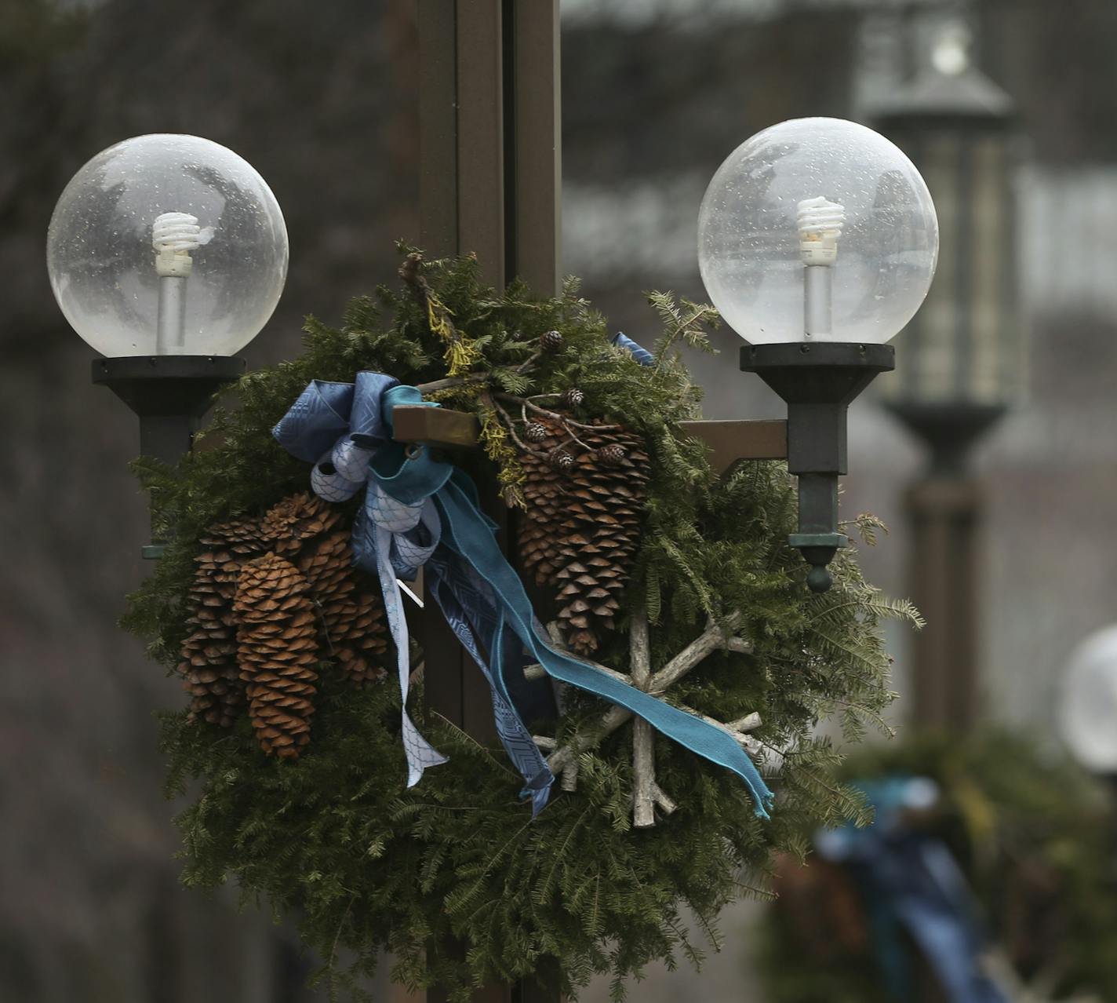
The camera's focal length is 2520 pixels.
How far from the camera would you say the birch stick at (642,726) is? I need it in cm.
293.7 cm.

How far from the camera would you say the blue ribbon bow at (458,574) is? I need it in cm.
305.5 cm.

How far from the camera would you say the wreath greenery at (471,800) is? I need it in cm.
300.7 cm.

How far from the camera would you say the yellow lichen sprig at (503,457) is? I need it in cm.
293.1 cm.

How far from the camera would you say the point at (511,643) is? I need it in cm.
303.3 cm.

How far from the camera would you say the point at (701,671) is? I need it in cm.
297.5 cm.

